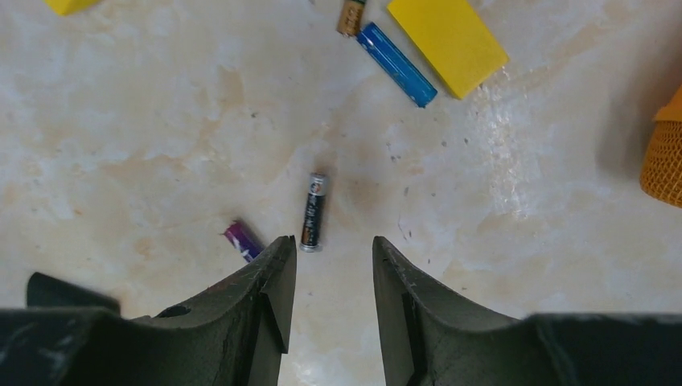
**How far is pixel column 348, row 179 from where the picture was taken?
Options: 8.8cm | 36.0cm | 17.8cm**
17.8cm

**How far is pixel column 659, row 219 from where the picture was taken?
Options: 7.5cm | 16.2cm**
16.2cm

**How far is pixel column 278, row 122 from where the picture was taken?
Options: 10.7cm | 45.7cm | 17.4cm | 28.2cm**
17.4cm

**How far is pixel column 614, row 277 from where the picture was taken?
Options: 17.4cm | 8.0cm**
17.4cm

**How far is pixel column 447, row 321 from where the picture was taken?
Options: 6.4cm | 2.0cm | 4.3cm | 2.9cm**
6.4cm

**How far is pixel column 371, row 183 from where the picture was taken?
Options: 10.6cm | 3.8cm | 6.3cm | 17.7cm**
17.7cm

